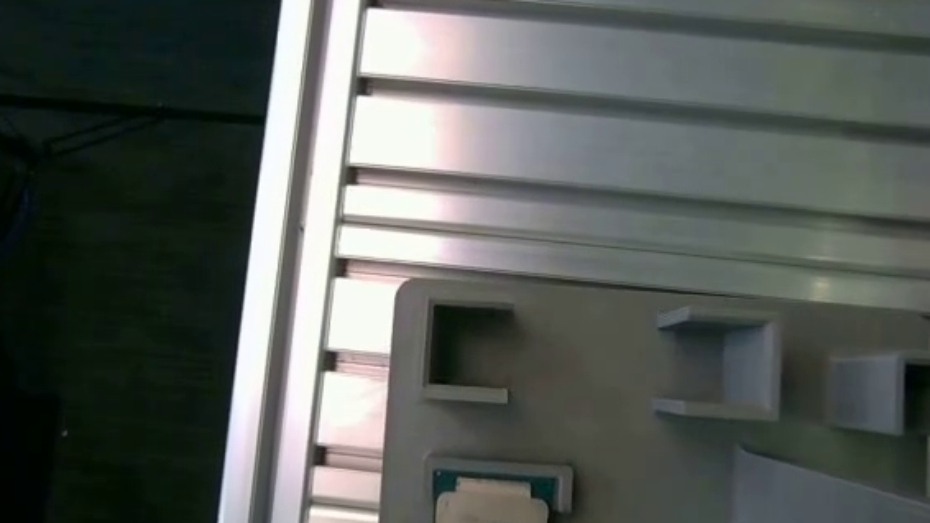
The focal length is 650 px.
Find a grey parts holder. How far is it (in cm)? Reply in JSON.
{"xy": [736, 341], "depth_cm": 25.0}
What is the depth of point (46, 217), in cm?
115.3
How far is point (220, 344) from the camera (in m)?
1.12
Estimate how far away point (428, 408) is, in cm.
26.6
